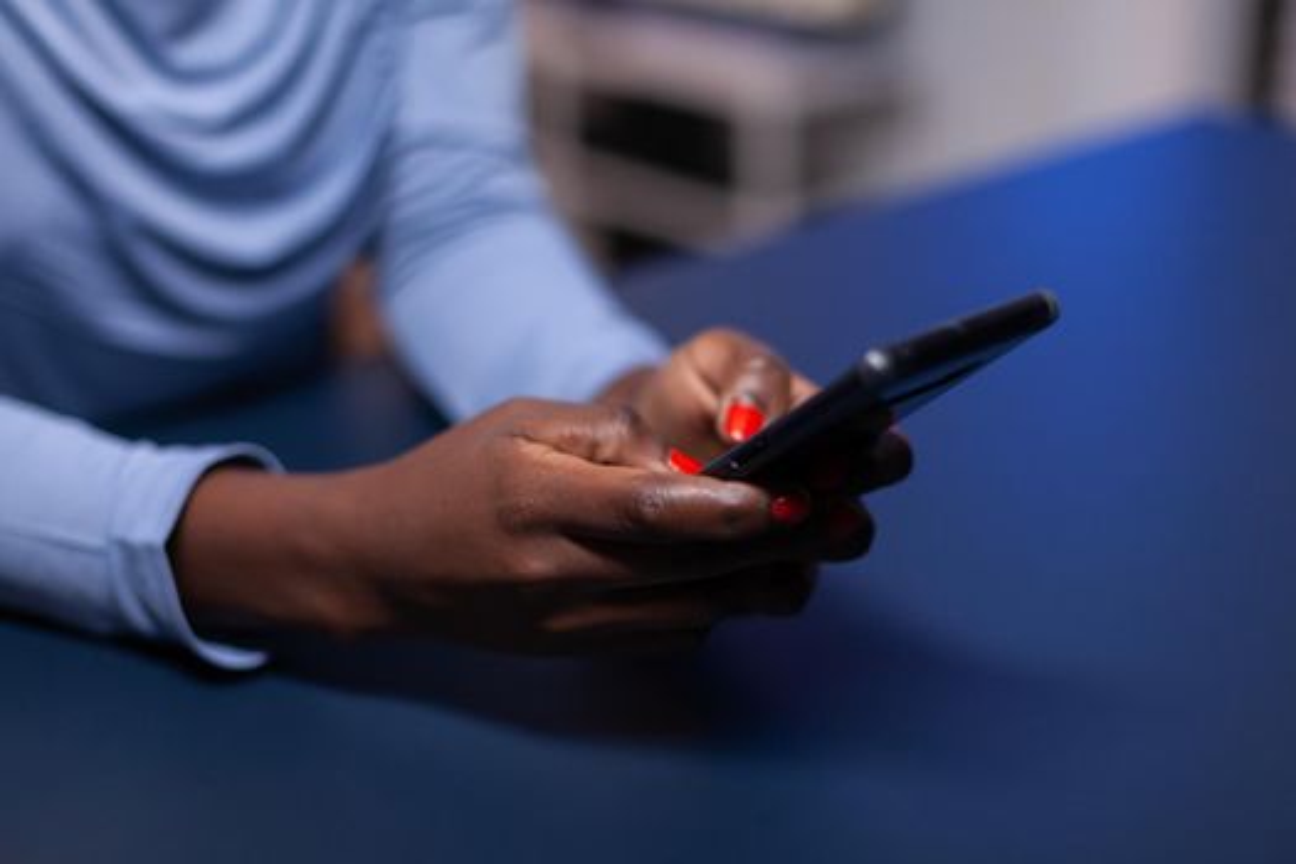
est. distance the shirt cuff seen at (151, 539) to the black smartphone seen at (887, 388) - 9.2 in
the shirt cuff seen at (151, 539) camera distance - 27.6 in
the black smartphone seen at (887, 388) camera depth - 23.2 in
